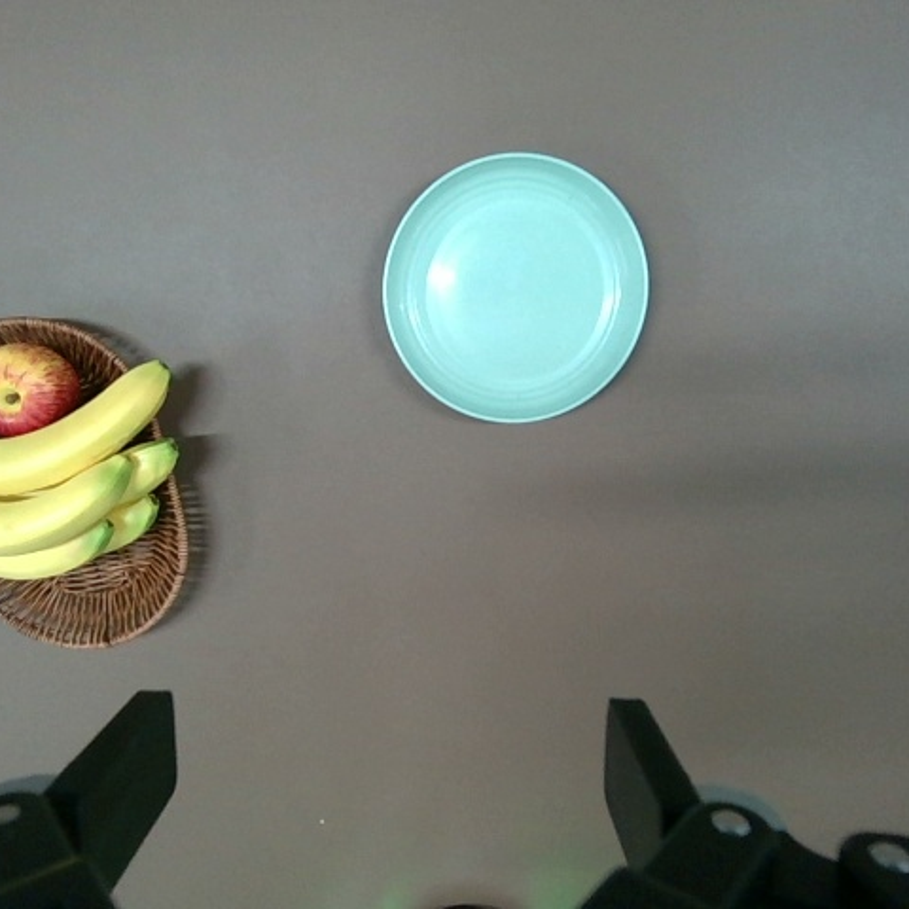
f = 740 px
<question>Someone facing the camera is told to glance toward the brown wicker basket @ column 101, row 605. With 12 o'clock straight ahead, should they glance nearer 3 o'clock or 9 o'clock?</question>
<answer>3 o'clock</answer>
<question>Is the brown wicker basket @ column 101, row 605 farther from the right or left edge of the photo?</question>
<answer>right</answer>
